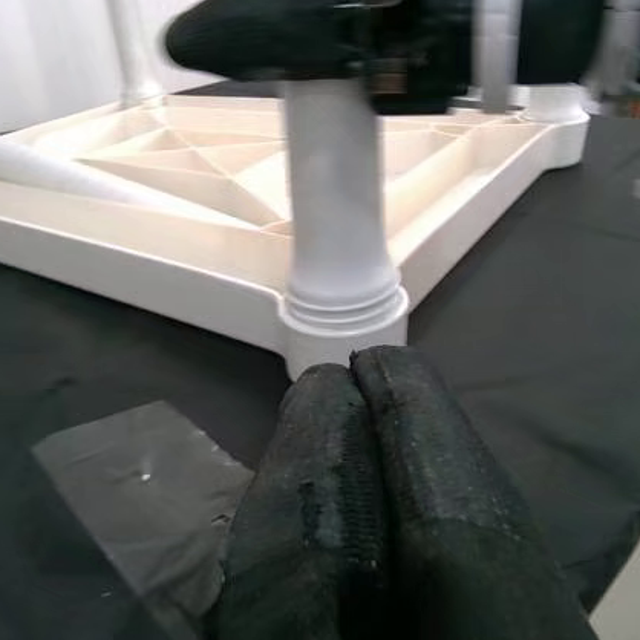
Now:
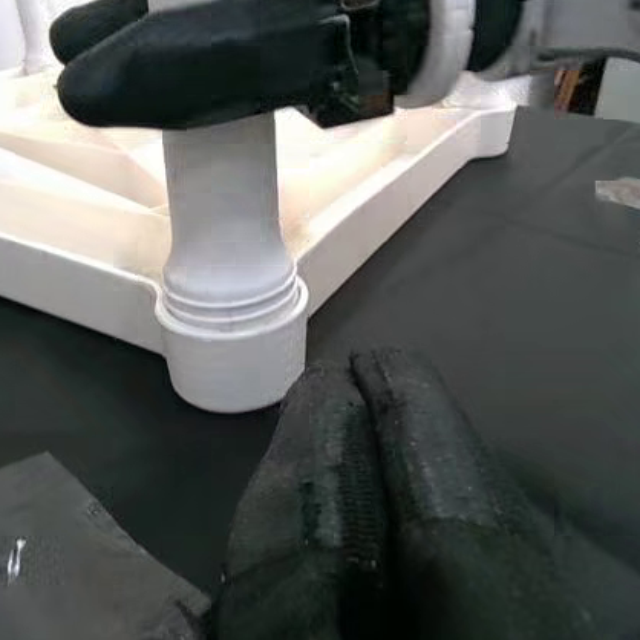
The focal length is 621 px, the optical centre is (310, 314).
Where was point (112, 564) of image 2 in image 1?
[217, 468]
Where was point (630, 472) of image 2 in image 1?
[629, 414]
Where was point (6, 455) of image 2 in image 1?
[135, 398]
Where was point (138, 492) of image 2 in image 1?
[234, 423]
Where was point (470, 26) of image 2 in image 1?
moved
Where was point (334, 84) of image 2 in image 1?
moved
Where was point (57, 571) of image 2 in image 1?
[178, 472]
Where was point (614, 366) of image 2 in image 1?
[629, 336]
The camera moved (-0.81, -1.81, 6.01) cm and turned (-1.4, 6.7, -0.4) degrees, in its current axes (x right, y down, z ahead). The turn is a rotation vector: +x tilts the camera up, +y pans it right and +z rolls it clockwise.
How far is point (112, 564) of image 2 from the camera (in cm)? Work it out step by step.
Match in image 1: (217, 468)
Lens distortion: small
With the camera's turn undone = (217, 468) rotated by (1.4, -6.7, 0.4) degrees = (141, 455)
Shift in y = 455 − 564 = -109 px
Pixels from centre = 455 − 314 = 141 px
Depth = (focal length × move down − pixels from centre × move ahead) / shift = (621 × (-1.81) − 141 × 6.01) / (-109) = (-1124.01 − 847.41) / (-109) = -1971.42 / (-109) = 18.1 cm
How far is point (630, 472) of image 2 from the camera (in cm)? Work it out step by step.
Match in image 1: (629, 414)
Lens distortion: small
With the camera's turn undone = (629, 414) rotated by (1.4, -6.7, 0.4) degrees = (541, 396)
Shift in x = 541 − 630 = -89 px
Pixels from centre = 541 − 310 = 231 px
Depth = (focal length × move right − pixels from centre × move ahead) / shift = (621 × (-0.81) − 231 × 6.01) / (-89) = (-503.01 − 1388.31) / (-89) = -1891.32 / (-89) = 21.3 cm
